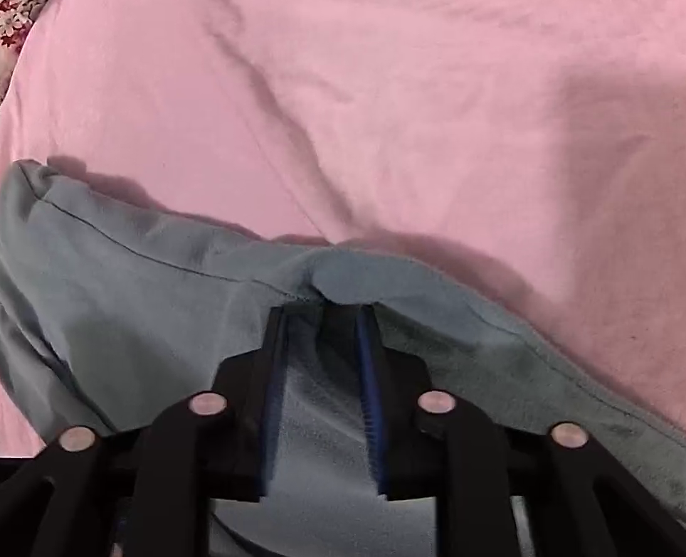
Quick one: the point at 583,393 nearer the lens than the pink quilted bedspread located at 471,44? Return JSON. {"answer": true}
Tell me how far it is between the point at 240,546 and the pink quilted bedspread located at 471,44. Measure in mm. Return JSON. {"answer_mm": 203}
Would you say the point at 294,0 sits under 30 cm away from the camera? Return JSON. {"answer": true}
